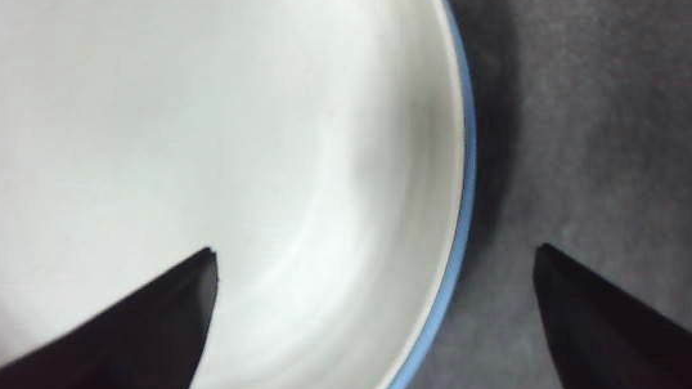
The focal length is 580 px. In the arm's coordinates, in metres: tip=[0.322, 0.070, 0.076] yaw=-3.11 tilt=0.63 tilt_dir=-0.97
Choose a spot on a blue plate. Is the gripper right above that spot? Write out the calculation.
Blue plate: pixel (466, 153)
Spot straight below the gripper: (422, 255)
Gap right in the picture ~ 0.013 m
Gap up in the picture ~ 0.026 m
Picture right, in the arm's axes = (cos(yaw), sin(yaw)) = (cos(-3.11), sin(-3.11)) = (-1.000, -0.032)
Picture up, in the arm's axes = (-sin(yaw), cos(yaw)) = (0.032, -1.000)
Move = gap right * picture right + gap up * picture up = 0.013 * (-1.000, -0.032) + 0.026 * (0.032, -1.000) = (-0.012, -0.026) m
New position = tip + move = (0.322, 0.070) + (-0.012, -0.026) = (0.310, 0.044) m
Distance to move = sqrt((-0.012)**2 + (-0.026)**2) = 0.029 m
Lined up (within 0.02 m)? 0.029 >= 0.02, so no
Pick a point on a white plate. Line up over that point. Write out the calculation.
White plate: pixel (185, 103)
Spot straight below the gripper: (422, 255)
Gap right in the picture ~ -0.085 m
Gap up in the picture ~ 0.046 m
Picture right, in the arm's axes = (cos(yaw), sin(yaw)) = (cos(-3.11), sin(-3.11)) = (-1.000, -0.032)
Picture up, in the arm's axes = (-sin(yaw), cos(yaw)) = (0.032, -1.000)
Move = gap right * picture right + gap up * picture up = -0.085 * (-1.000, -0.032) + 0.046 * (0.032, -1.000) = (0.086, -0.043) m
New position = tip + move = (0.322, 0.070) + (0.086, -0.043) = (0.408, 0.027) m
Distance to move = sqrt(0.086**2 + (-0.043)**2) = 0.096 m
Lined up already (within 0.02 m)? 0.096 >= 0.02, so no
